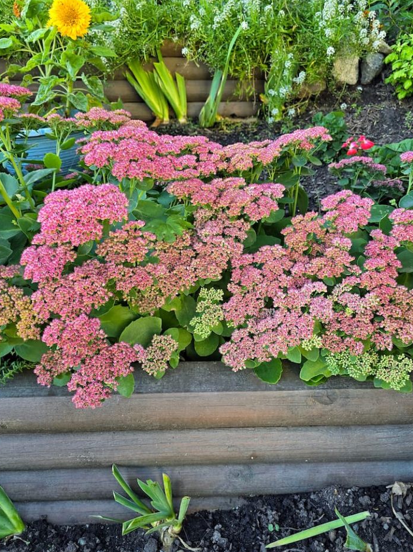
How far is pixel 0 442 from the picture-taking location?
110cm

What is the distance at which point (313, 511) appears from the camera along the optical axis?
3.70ft

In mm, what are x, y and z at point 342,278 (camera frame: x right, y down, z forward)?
(369, 7, 1098)

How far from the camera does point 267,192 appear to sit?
1075 millimetres

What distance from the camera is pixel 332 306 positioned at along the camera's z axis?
1033mm

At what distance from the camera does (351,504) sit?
1.13 metres

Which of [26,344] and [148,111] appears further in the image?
[148,111]

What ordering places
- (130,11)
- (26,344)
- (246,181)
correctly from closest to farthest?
(26,344)
(246,181)
(130,11)

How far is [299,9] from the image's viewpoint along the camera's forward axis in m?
2.87

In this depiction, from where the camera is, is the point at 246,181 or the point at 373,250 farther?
the point at 246,181

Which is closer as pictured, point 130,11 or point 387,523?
point 387,523

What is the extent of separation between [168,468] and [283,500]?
35cm

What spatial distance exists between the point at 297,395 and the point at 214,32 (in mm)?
2584

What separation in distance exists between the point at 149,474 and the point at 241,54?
276 cm

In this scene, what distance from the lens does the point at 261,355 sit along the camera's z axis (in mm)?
989

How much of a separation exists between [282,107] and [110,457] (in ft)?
8.69

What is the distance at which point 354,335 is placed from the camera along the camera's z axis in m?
0.99

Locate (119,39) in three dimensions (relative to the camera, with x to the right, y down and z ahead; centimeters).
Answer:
(-59, -161, 275)

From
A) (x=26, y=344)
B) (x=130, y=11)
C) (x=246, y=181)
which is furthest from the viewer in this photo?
(x=130, y=11)

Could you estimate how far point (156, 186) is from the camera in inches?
59.9

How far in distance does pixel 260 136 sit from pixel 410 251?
7.05 ft

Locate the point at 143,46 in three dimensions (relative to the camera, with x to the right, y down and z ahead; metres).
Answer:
(-0.43, -1.59, 2.80)

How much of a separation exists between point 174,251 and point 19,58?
264cm
